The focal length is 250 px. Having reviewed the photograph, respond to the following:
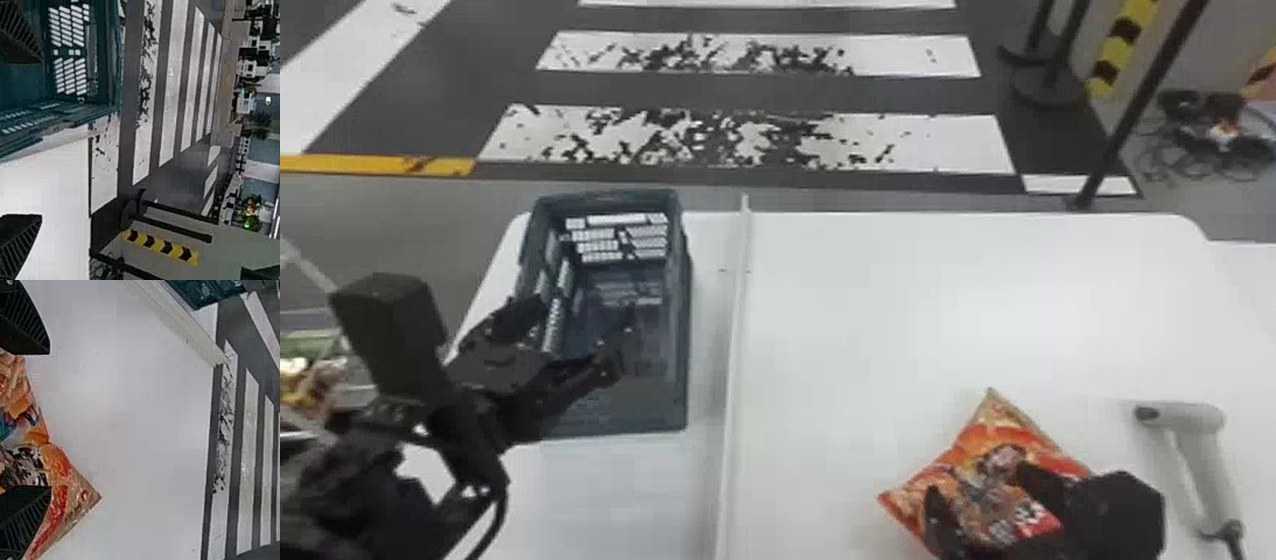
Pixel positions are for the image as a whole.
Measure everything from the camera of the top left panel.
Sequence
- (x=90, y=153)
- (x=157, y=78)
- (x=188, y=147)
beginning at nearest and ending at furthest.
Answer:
1. (x=90, y=153)
2. (x=157, y=78)
3. (x=188, y=147)

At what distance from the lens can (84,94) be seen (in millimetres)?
476

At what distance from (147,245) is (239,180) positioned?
1150.6 centimetres

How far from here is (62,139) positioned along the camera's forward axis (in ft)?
1.693

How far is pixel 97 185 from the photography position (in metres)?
2.104

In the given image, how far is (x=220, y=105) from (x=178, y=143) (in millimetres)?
3141

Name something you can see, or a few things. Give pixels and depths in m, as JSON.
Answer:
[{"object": "basket", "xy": [66, 119], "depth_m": 0.358}]

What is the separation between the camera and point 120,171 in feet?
7.974

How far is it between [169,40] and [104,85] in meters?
2.815

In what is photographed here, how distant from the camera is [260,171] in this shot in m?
14.525

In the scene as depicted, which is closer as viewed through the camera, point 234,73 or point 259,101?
point 234,73

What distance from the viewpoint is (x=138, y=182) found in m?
2.854

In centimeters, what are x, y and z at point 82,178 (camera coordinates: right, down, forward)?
(-14.7, 9.7, 64.5)

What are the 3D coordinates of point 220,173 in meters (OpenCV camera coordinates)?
(2.981, 1.245, 9.465)

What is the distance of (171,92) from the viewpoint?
3.384 metres

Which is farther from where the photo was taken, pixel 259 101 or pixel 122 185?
pixel 259 101

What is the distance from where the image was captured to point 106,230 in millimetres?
2364

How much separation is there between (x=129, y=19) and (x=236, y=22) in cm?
475.7
